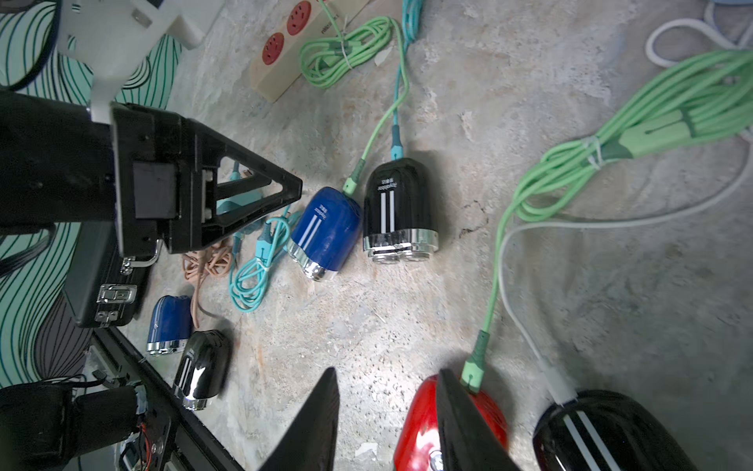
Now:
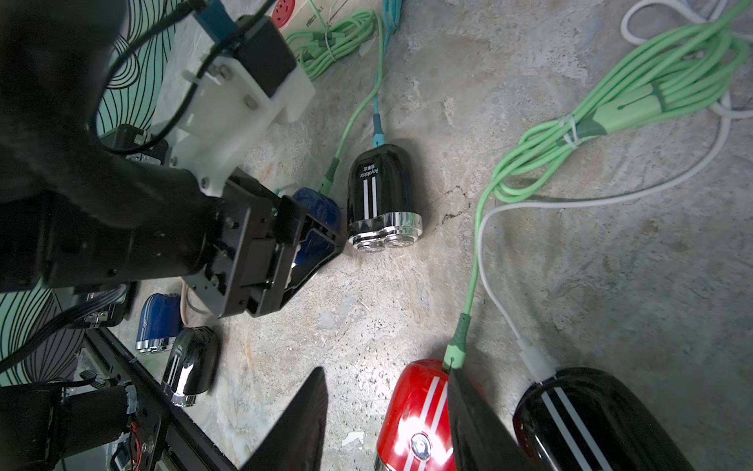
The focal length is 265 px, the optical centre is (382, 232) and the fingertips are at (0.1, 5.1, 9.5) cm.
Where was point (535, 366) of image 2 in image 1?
[556, 386]
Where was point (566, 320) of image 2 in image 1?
[587, 341]
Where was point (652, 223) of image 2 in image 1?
[676, 248]
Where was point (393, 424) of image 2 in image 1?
[411, 438]
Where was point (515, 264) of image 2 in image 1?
[534, 282]
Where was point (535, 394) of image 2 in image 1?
[557, 416]
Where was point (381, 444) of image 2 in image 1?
[398, 457]
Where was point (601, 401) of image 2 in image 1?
[624, 426]
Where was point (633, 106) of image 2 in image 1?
[661, 131]
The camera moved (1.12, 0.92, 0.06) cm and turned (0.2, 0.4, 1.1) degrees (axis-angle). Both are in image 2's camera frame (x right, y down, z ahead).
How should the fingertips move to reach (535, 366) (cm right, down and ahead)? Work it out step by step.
In image 1: (556, 386)
Lens distortion: small
Without the rotation = (556, 386) rotated by (-0.2, -0.4, -1.1) degrees = (557, 383)
Parallax in x = 557 - 535 = 22 px
Pixels from centre = 557 - 382 = 175 px
Depth = (focal length × move right - pixels from centre × move ahead) / parallax = (265 × 1.12 - 175 × 0.06) / 22 = (296.8 - 10.5) / 22 = 286.3 / 22 = 13.0 cm
Right of the camera ≈ 7.5 cm
Down from the camera ≈ 6.1 cm
From the fingertips = (right, down, depth) - fingertips = (7.5, 6.1, 13.0) - (0.1, 5.1, 9.5) = (7.4, 1.0, 3.5) cm
Between the fingers? no
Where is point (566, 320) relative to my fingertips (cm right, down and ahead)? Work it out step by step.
In image 1: (587, 341)
Lens distortion: small
Without the rotation = (587, 341) rotated by (-0.2, -0.4, -1.1) degrees = (586, 338)
Parallax in x = 586 - 566 = 20 px
Pixels from centre = 586 - 382 = 204 px
Depth = (focal length × move right - pixels from centre × move ahead) / parallax = (265 × 1.12 - 204 × 0.06) / 20 = (296.8 - 12.24) / 20 = 284.56 / 20 = 14.2 cm
Right of the camera ≈ 9.9 cm
Down from the camera ≈ 4.4 cm
From the fingertips = (right, down, depth) - fingertips = (9.9, 4.4, 14.2) - (0.1, 5.1, 9.5) = (9.8, -0.7, 4.7) cm
Between the fingers? no
